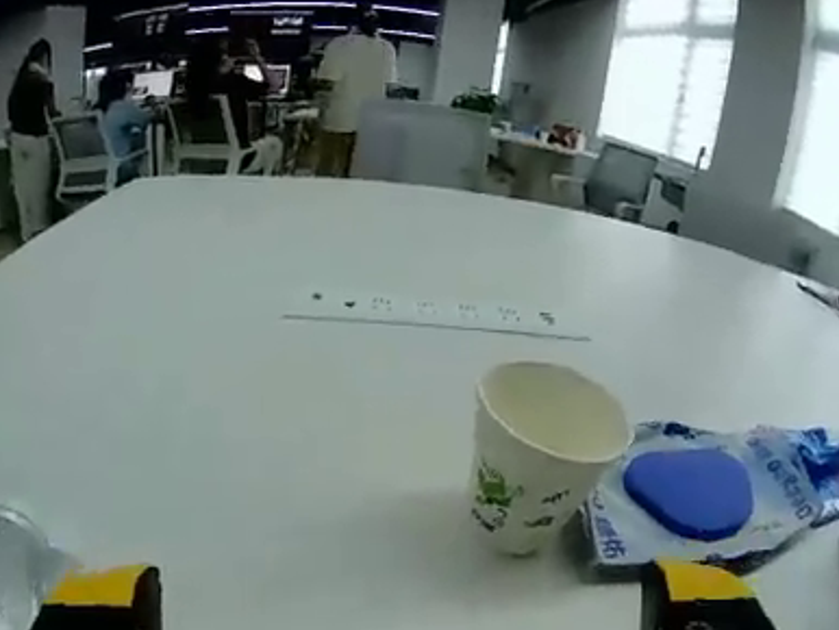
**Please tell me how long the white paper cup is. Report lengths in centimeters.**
8.6

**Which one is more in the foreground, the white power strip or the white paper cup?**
white paper cup

